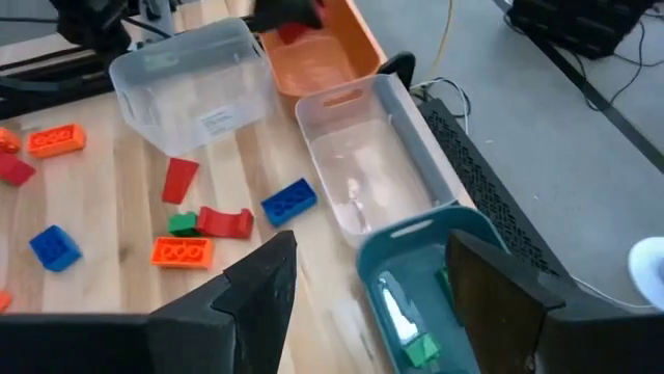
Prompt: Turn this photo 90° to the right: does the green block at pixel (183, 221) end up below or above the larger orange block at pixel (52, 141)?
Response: below

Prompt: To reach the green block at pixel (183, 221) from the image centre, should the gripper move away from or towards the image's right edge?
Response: away from

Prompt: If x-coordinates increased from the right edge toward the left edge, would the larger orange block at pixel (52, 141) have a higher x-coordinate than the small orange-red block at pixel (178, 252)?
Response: yes

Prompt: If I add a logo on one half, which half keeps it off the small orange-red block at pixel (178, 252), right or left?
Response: right

